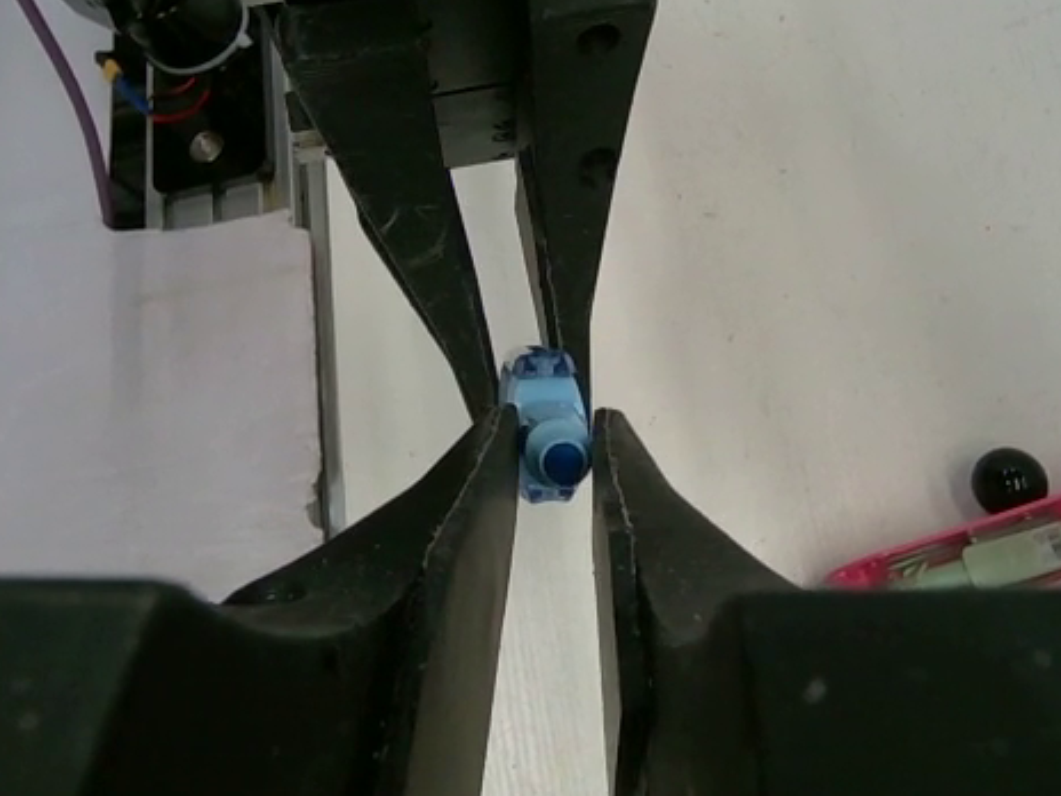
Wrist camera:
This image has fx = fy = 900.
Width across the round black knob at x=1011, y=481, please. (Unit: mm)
About 29 millimeters across.
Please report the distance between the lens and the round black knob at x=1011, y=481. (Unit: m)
Roughly 0.370 meters.
